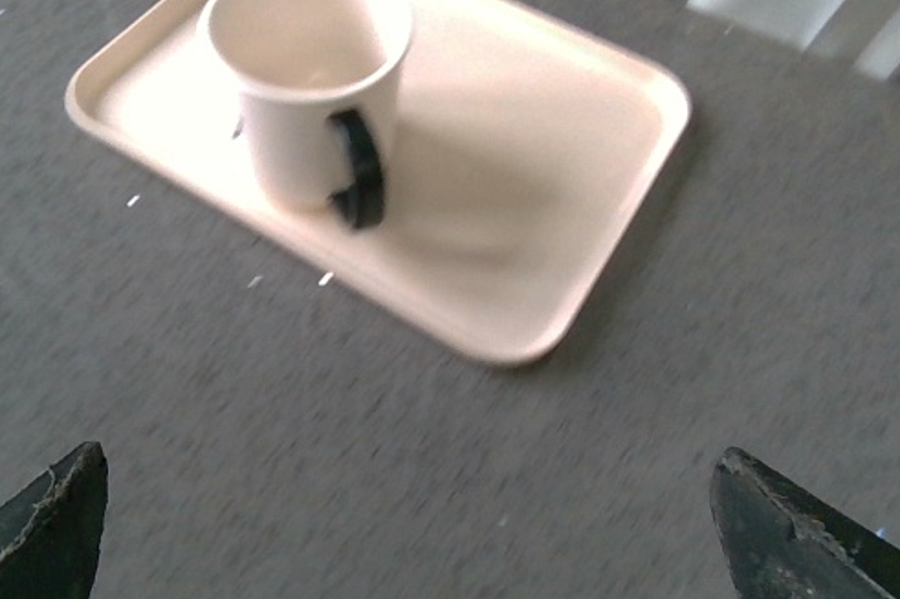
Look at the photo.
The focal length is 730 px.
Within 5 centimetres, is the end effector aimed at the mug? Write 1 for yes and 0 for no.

1

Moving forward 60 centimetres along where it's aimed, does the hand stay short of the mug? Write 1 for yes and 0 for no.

0

